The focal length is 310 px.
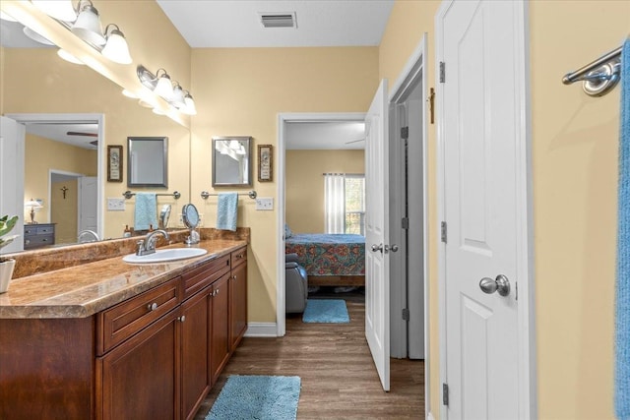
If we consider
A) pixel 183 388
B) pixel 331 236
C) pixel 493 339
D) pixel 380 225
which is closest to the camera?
pixel 493 339

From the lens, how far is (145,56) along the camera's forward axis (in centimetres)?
226

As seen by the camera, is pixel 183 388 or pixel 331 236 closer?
pixel 183 388

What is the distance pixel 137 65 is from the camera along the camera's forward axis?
2.17m

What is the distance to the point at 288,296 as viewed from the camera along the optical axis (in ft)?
10.5

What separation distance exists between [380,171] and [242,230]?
4.69 feet

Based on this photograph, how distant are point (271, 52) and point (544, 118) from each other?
2.62 meters

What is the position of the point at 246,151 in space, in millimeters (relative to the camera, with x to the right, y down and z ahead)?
(-635, -539, 2848)

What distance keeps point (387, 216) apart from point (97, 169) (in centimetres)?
175

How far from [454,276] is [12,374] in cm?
153

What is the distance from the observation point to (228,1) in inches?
88.4

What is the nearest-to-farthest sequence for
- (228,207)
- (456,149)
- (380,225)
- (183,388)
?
(456,149), (183,388), (380,225), (228,207)

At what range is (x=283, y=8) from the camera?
2.32 metres

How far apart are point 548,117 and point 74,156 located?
6.44 ft

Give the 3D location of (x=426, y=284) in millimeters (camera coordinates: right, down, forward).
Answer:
(579, 388, 1590)

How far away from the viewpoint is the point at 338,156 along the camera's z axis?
6707mm

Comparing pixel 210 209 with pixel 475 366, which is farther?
pixel 210 209

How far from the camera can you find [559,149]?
732 mm

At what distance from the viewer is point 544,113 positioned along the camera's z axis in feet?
2.54

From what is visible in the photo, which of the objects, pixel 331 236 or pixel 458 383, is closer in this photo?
pixel 458 383

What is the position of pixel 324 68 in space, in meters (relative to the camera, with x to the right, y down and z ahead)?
(0.09, -1.32, 2.86)

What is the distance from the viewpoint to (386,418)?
1.72 metres

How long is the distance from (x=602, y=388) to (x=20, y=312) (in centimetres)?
145
